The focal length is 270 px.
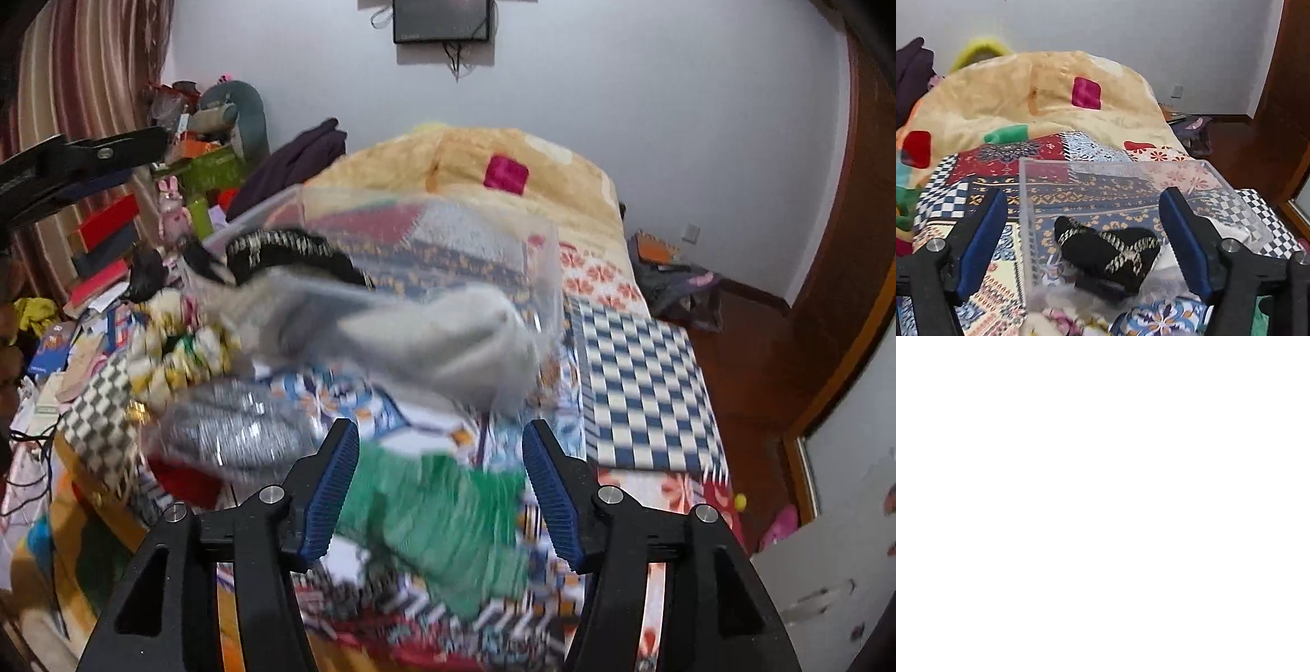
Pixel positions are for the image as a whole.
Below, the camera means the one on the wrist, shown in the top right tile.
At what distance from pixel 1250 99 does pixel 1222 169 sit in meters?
0.974

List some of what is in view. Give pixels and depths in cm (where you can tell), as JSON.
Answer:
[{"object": "folded yellow quilt", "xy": [1014, 94], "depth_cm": 64.7}, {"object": "clear plastic box", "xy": [1040, 172]}, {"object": "pale zigzag band", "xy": [1128, 254]}]

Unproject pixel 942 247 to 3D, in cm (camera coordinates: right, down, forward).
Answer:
(-5.0, 2.7, 7.1)

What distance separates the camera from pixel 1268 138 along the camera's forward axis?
1962 millimetres

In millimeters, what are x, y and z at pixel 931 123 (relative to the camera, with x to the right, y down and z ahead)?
(-413, -94, 544)

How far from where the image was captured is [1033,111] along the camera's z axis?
0.651 metres

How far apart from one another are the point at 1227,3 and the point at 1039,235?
76.75 inches

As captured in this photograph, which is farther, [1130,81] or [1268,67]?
[1268,67]

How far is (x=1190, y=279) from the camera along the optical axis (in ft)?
0.268

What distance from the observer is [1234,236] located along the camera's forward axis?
26.6 cm

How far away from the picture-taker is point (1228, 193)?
32.1 centimetres

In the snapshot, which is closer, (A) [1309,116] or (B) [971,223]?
(B) [971,223]

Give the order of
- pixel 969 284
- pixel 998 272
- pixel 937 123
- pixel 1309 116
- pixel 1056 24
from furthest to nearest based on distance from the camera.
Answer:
pixel 1309 116 → pixel 1056 24 → pixel 937 123 → pixel 998 272 → pixel 969 284

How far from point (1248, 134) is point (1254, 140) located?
0.273 ft

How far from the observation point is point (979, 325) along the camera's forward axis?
194mm

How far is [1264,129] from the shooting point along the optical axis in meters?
2.009

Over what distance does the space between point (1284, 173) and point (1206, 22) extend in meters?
1.246

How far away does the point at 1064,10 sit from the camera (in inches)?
50.31
